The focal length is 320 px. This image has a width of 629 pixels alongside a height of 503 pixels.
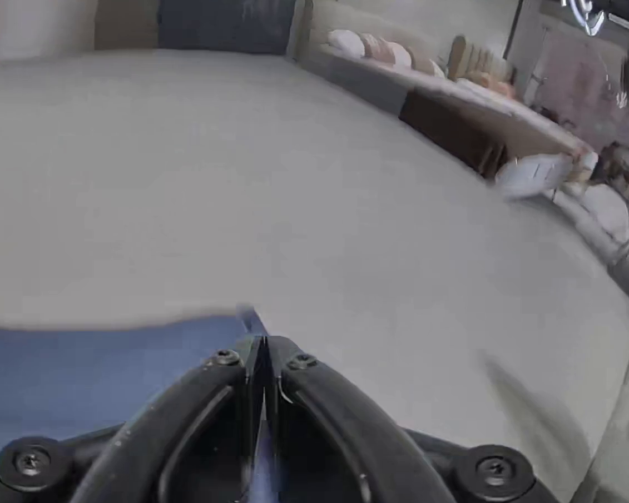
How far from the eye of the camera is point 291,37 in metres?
2.56

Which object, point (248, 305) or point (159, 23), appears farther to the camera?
point (159, 23)

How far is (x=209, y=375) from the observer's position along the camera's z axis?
81mm

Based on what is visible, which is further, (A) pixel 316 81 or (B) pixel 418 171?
(A) pixel 316 81

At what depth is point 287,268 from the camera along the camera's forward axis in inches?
11.13

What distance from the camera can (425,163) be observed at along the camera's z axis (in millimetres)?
601

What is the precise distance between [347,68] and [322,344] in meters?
2.45

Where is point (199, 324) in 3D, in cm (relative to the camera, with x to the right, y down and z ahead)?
(-8.0, 5.4, 21.3)

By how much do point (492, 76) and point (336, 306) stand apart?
526.6 cm

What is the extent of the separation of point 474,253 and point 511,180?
1.57 m

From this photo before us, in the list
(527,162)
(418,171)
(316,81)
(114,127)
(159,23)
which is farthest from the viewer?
(527,162)

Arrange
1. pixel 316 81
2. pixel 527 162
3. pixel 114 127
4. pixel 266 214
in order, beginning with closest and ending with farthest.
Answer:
pixel 266 214
pixel 114 127
pixel 316 81
pixel 527 162

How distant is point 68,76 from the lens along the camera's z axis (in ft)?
1.82

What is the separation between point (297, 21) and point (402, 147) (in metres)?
2.68

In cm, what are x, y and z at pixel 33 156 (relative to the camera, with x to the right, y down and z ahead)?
(-37.1, -11.4, 29.1)

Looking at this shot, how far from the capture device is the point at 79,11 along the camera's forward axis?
1425 millimetres

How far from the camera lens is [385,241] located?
1.169 ft

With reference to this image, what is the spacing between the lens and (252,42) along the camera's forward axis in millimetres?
2415

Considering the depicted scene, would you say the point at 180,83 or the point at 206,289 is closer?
the point at 206,289

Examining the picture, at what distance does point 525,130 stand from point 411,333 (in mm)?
1982

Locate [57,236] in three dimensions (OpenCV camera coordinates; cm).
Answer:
(-23.3, -0.6, 22.4)

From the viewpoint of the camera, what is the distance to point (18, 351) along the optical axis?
0.452ft

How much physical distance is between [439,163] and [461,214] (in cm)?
21.4
